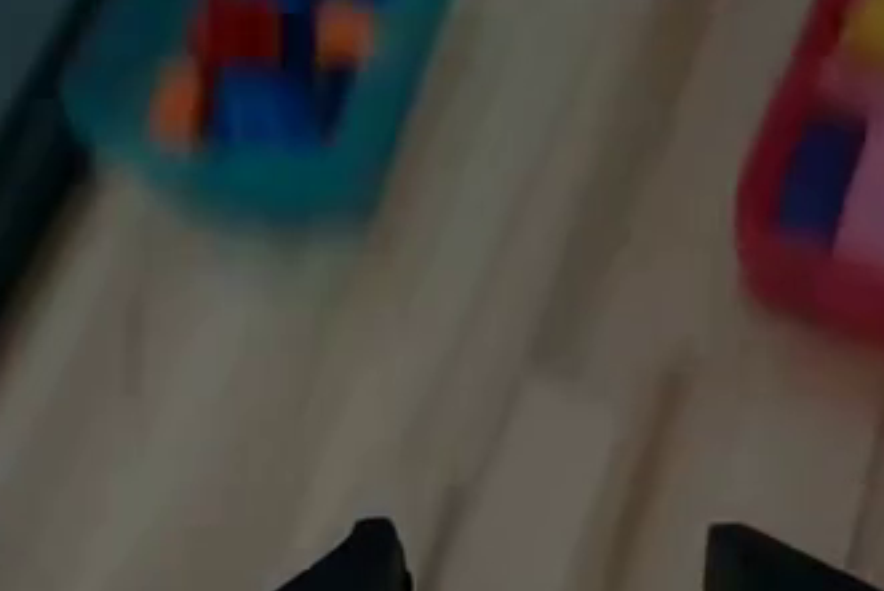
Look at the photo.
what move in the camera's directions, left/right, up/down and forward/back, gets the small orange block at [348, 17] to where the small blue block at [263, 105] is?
left 1.4 inches, down 1.7 inches and back 0.5 inches
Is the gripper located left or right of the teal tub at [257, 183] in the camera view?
right
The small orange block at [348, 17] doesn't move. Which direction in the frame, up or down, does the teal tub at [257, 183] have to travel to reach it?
up
